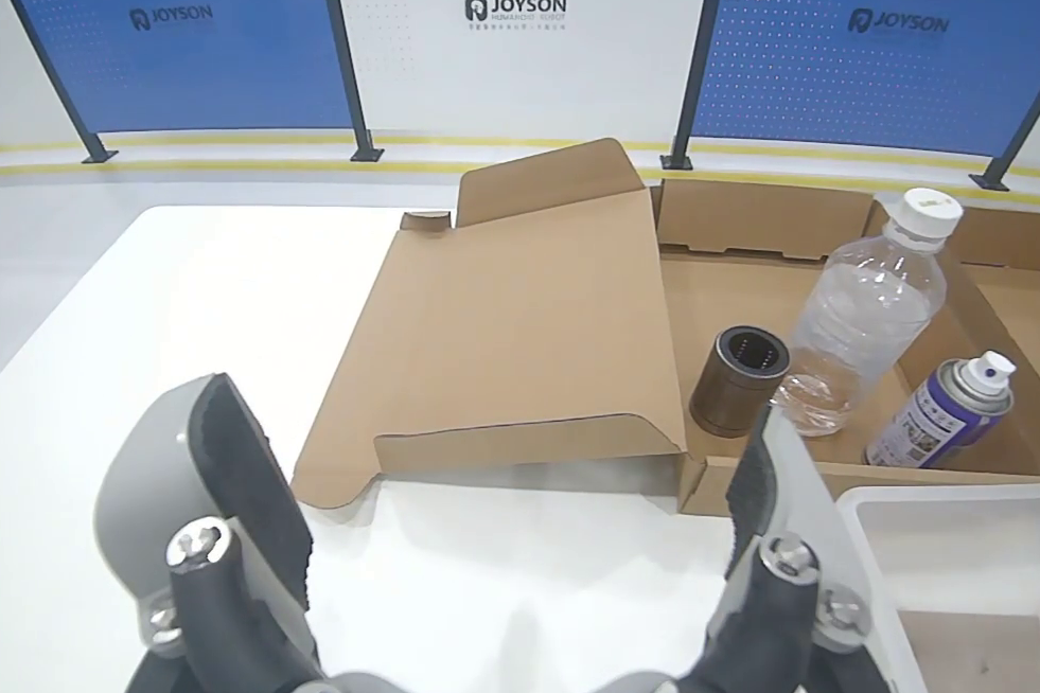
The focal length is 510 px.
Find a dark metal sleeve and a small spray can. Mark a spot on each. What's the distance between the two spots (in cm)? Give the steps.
Dark metal sleeve: at (737, 381), depth ≈ 33.6 cm
Small spray can: at (945, 416), depth ≈ 29.1 cm
Offset across the image ≈ 11.0 cm
Depth offset = 33.6 − 29.1 = 4.5 cm
Distance = √(offset across the image² + depth offset²) = √(11.0² + 4.5²) = 11.9 cm
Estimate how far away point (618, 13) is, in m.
1.968
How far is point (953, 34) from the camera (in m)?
1.833
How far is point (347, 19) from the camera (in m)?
2.076
